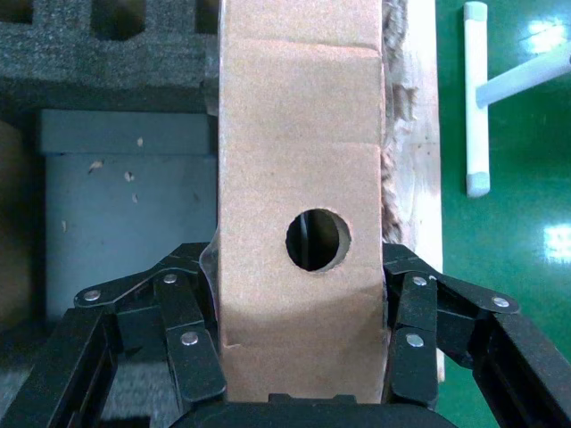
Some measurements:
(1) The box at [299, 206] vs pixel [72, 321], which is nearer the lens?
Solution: Pixel [72, 321].
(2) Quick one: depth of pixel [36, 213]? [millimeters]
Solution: 379 millimeters.
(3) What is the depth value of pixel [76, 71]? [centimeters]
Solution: 30.0 centimeters.
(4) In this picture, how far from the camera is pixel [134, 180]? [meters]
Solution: 0.394 meters.
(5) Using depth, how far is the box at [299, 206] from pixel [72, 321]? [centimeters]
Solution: 6.8 centimeters.
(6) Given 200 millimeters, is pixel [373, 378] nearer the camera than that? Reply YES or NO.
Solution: YES.
